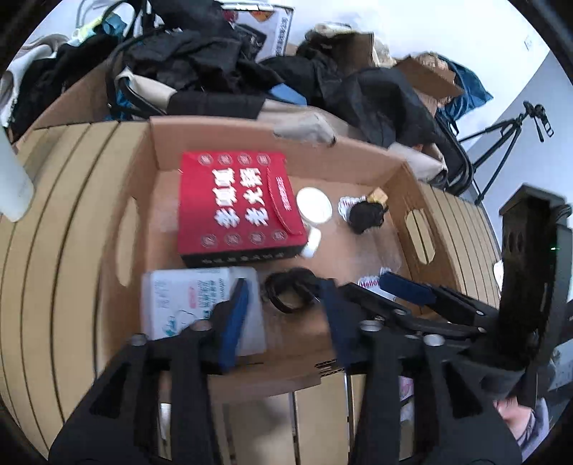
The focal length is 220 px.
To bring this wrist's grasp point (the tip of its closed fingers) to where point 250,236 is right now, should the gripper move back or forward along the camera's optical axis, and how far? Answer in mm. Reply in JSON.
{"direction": "forward", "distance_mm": 40}

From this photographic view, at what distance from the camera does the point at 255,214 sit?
0.18m

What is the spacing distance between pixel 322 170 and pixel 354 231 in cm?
8.4

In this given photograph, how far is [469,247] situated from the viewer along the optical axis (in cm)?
35.7

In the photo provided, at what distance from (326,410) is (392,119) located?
1.418ft

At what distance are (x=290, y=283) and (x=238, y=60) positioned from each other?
359 millimetres

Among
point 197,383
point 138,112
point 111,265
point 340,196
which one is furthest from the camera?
point 138,112

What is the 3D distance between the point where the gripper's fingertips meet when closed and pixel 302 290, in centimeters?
6.7

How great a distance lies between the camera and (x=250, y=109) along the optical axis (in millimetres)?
310

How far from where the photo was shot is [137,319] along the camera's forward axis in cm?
12.8

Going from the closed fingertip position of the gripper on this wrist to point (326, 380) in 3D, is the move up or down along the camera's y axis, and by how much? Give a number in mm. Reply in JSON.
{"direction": "down", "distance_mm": 106}

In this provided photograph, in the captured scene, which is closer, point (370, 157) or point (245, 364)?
point (245, 364)

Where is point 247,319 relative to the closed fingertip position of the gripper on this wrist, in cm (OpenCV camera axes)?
(-2.4, 2.5, 0.4)

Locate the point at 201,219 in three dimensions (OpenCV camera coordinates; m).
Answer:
(-0.065, -0.007, 0.164)

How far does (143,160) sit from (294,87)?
0.46 metres

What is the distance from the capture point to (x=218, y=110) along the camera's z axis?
0.30 metres

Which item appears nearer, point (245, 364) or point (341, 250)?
point (245, 364)

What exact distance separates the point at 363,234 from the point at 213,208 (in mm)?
175

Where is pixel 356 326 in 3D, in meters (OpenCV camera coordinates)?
(0.029, 0.039, 0.079)

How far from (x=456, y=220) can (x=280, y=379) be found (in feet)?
1.59

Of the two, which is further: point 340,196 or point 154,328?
point 340,196

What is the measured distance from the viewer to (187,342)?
0.223 feet

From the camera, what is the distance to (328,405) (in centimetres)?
15.4

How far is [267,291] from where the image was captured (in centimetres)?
18.2

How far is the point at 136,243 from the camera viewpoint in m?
0.15

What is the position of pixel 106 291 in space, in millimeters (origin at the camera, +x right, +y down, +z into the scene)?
(-104, 37, 94)

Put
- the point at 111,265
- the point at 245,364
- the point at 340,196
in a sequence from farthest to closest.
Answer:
the point at 340,196
the point at 245,364
the point at 111,265
